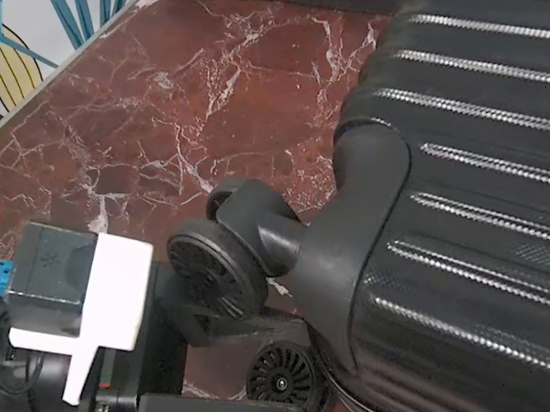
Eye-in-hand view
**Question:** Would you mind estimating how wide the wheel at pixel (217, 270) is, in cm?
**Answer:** 4.9

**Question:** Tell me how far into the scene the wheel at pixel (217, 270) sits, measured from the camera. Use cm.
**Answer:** 24.6

